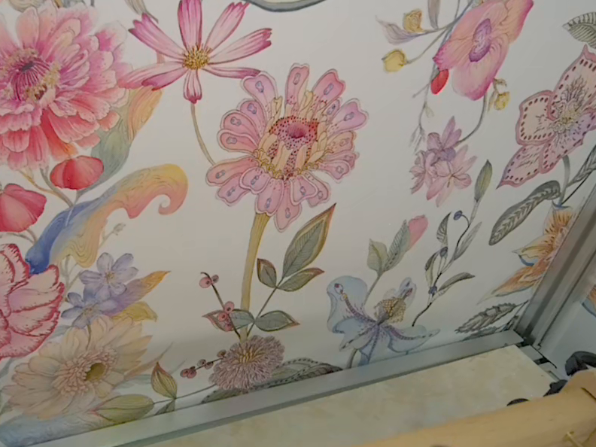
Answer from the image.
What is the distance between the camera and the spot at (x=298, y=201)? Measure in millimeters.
About 477 mm from the camera.
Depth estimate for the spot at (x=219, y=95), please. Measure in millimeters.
The spot at (x=219, y=95) sits about 376 mm away.
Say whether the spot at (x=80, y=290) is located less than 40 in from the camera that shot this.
yes
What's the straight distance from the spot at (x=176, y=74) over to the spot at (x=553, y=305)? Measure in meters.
About 0.671 m, straight-line.
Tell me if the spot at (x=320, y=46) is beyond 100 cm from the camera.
no
